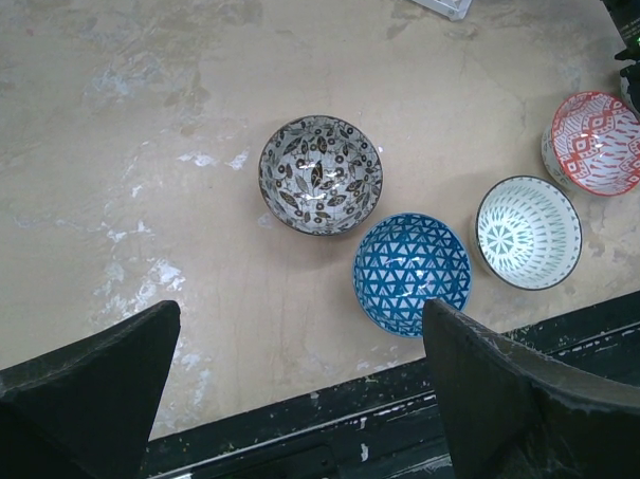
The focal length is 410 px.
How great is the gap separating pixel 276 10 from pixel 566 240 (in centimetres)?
40.7

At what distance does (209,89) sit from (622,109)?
0.458 meters

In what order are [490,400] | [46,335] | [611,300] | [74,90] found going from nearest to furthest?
[490,400] < [46,335] < [74,90] < [611,300]

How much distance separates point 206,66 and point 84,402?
42.9cm

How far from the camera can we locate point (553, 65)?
0.514 m

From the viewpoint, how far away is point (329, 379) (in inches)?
16.35

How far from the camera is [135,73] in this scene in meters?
0.435

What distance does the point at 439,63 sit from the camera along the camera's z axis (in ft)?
1.609

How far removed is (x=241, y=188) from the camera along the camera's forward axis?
432mm

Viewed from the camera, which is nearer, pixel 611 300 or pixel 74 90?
pixel 74 90

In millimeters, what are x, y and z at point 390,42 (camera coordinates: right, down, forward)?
(84, -234, 485)

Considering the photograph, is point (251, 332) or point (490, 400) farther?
point (251, 332)

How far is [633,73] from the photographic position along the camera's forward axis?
41.9cm

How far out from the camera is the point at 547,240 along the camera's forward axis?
1.416ft

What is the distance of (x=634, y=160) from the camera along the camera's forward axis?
0.451 metres

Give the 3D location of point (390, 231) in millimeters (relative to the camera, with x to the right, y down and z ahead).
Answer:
(71, -8, 413)

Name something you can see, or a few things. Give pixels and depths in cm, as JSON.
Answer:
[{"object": "table", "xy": [264, 347], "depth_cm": 41.1}, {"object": "grey-silver bowl", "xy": [321, 174], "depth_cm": 43.6}]

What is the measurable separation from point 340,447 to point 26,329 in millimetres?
319
